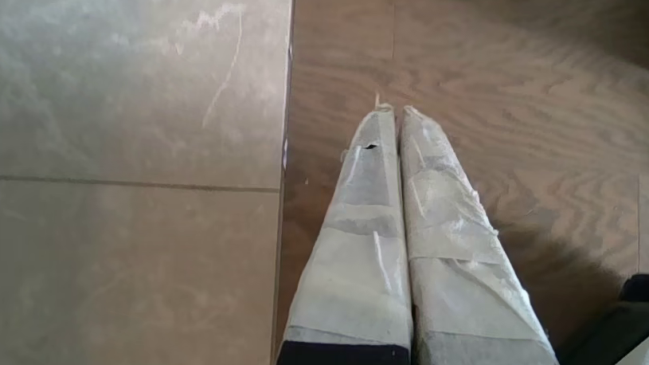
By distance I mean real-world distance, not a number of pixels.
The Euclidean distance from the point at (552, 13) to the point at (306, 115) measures 13.4 in.
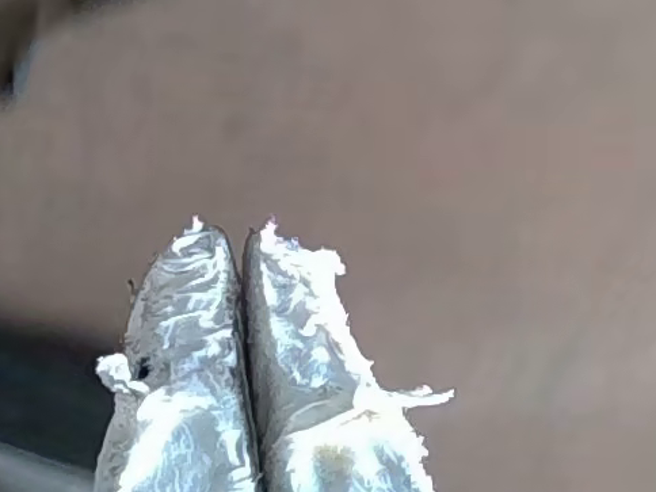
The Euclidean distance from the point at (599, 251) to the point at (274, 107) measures 9.8 in.
